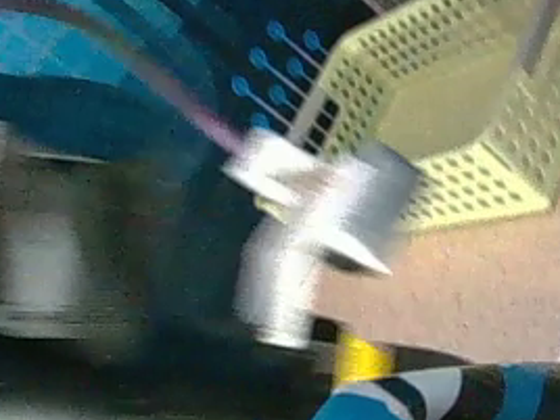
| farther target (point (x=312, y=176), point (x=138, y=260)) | point (x=312, y=176) |
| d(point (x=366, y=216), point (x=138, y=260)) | 8.8cm |
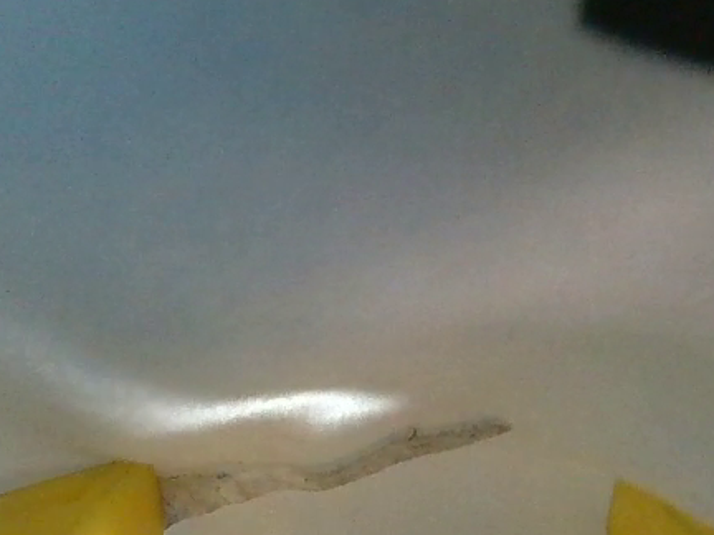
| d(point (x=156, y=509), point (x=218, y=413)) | 1.6cm |
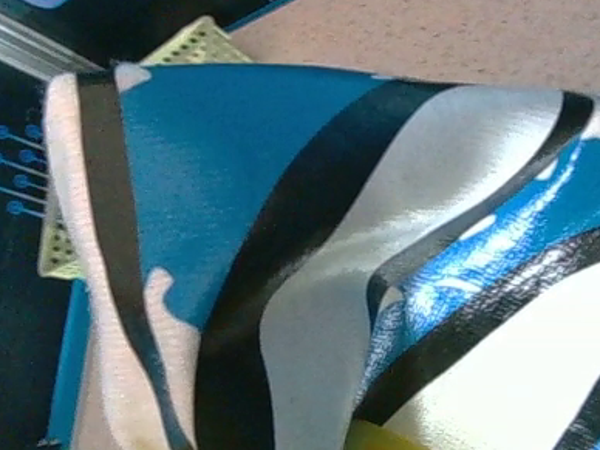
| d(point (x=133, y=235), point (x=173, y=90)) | 1.7cm |
